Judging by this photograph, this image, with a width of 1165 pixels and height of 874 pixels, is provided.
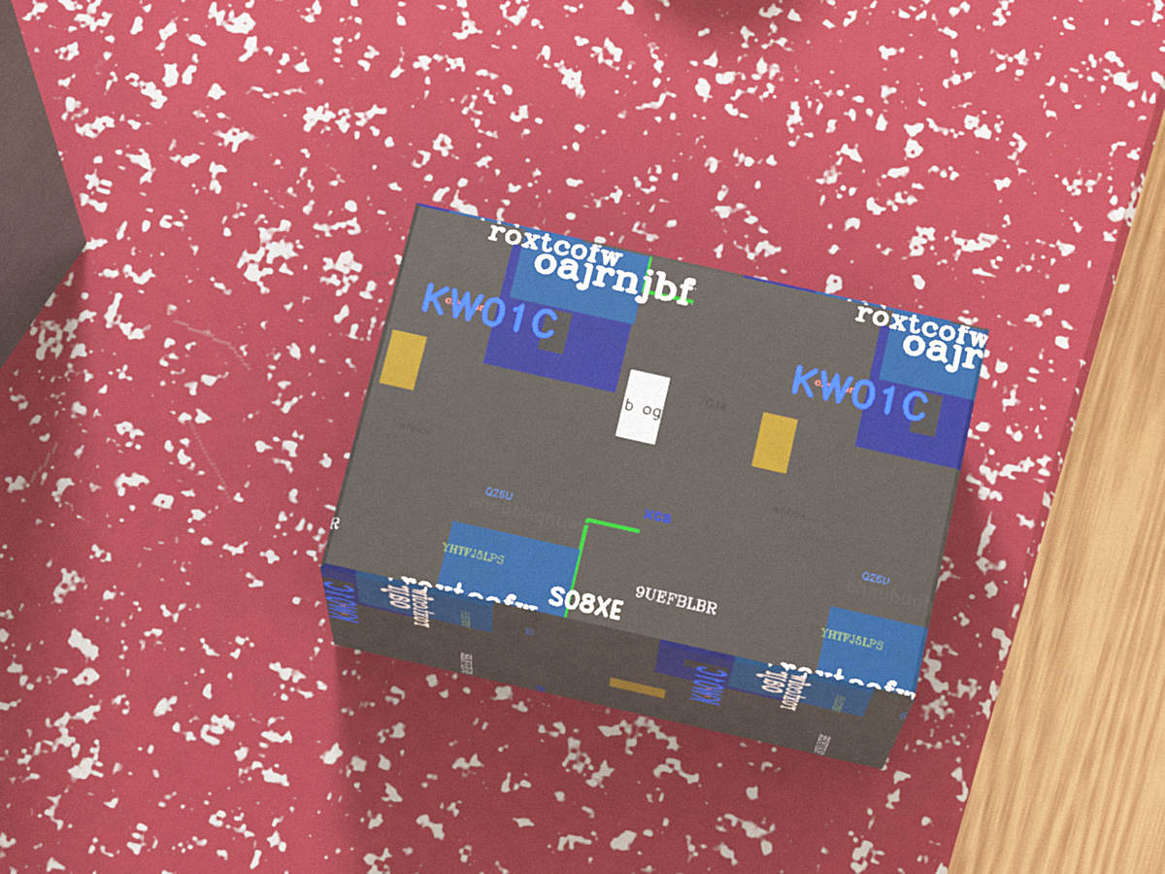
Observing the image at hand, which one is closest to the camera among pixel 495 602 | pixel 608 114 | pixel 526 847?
pixel 495 602

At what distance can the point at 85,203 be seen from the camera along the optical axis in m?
0.658

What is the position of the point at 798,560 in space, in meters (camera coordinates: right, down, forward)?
(0.037, 0.021, 0.585)

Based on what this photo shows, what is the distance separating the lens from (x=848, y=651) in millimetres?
580

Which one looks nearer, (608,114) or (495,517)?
(495,517)

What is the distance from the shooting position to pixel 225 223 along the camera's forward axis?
65.8 centimetres

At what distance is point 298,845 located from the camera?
62.0 cm

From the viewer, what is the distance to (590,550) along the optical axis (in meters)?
0.584

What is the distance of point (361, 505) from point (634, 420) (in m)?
0.049

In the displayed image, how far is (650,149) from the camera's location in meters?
0.665

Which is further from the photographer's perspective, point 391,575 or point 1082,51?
point 1082,51

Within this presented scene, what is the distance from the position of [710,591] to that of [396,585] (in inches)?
2.10

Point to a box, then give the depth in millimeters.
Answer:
(652, 486), 588 millimeters

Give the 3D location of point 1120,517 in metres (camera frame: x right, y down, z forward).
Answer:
(0.230, 0.034, 1.463)

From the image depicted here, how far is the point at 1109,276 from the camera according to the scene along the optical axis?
2.162 feet

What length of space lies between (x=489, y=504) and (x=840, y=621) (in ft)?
0.207

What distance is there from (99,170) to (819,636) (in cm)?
17.8

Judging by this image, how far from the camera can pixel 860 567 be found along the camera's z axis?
1.917ft
